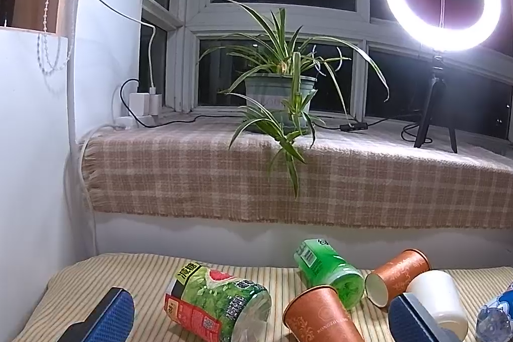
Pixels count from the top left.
- In a horizontally flipped copy of this photo, is the green bottle seen at column 325, row 272 to the right or left of the large labelled bottle seen at column 220, row 308?
= left
- If the picture were gradually cropped from its left side, which of the green bottle seen at column 325, row 272 or the large labelled bottle seen at column 220, row 308 would survive longer?
= the green bottle
